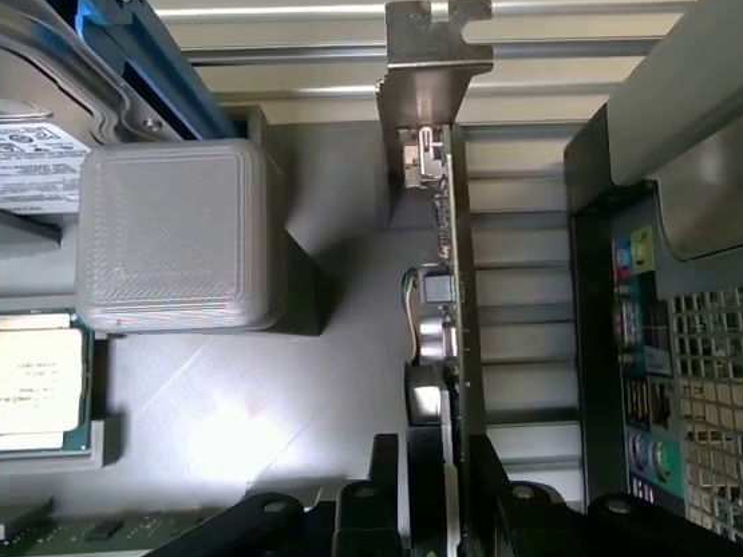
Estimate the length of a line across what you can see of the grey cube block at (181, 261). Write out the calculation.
Physical size ≈ 2.8 cm
Edge pixels: (180, 143), (183, 331)
Size in pixels = √((183 − 180)² + (331 − 143)²) = 188 px
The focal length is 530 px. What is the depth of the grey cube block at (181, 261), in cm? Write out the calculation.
Depth = focal length × physical size / size in pixels = 530 × 2.8 / 188 = 7.9 cm
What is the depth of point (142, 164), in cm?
7.7
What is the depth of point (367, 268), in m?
0.217
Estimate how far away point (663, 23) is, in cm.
24.2
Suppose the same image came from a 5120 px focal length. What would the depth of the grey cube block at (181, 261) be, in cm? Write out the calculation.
Depth = focal length × physical size / size in pixels = 5120 × 2.8 / 188 = 76.3 cm
